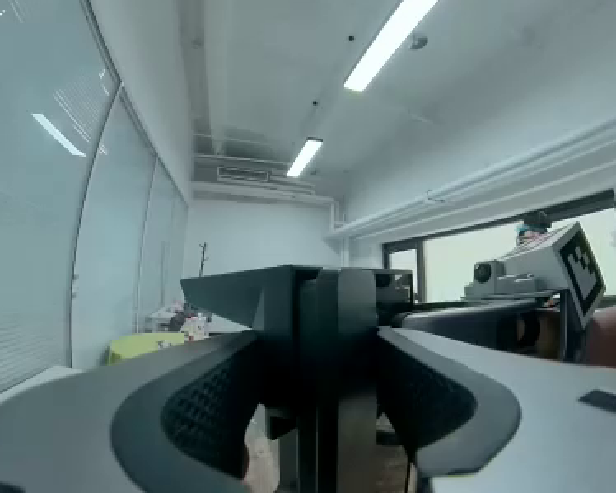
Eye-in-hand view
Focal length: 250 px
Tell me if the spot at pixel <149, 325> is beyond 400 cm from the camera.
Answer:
Nope.
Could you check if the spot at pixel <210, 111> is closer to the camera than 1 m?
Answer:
Nope.
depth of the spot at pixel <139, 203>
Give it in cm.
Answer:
185 cm.
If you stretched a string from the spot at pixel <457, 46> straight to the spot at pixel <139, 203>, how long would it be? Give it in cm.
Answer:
320 cm.
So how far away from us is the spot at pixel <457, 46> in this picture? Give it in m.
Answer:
1.66 m.
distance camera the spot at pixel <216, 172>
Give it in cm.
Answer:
409 cm.
